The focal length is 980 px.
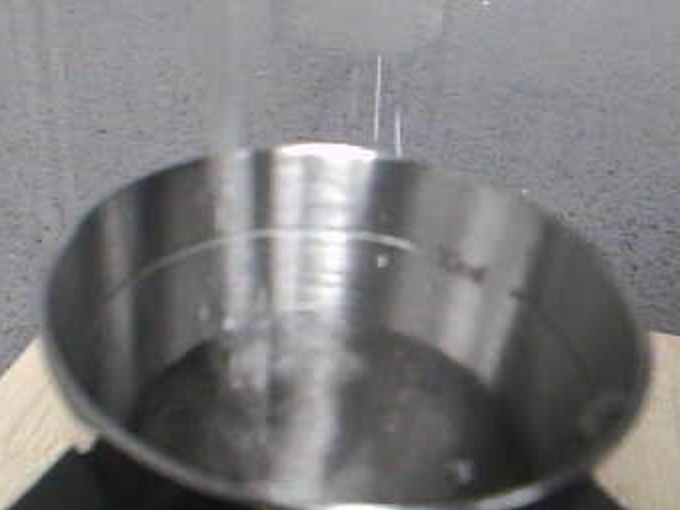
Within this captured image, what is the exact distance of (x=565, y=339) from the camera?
0.093 m

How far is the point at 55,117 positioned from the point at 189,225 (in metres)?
0.461

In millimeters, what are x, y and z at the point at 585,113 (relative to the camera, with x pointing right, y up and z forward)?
(138, 80, 555)

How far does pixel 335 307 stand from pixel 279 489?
1.8cm

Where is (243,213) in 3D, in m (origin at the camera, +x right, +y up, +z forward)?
(-0.009, 0.004, 0.096)

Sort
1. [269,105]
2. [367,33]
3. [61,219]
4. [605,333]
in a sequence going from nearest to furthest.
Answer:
[605,333]
[61,219]
[269,105]
[367,33]

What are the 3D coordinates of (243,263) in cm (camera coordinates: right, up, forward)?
(-1.0, -0.1, 9.9)

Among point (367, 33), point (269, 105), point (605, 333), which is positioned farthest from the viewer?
point (367, 33)

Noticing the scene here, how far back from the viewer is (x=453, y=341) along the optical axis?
103 millimetres

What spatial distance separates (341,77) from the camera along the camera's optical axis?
0.586 meters

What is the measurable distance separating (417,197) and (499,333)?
0.63 inches

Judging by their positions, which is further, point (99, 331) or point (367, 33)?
point (367, 33)

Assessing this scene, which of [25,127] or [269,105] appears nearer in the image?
[25,127]

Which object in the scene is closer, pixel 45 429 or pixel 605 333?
pixel 605 333

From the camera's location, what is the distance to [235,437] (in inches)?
3.95

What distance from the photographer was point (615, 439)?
78 millimetres

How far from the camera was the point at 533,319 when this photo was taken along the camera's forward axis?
9.7 cm

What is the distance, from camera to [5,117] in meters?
0.524

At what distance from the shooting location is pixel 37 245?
422 mm

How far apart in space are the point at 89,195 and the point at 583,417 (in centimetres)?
39.5

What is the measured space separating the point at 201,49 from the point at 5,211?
8.38 inches

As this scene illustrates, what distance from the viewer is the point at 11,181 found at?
468 millimetres
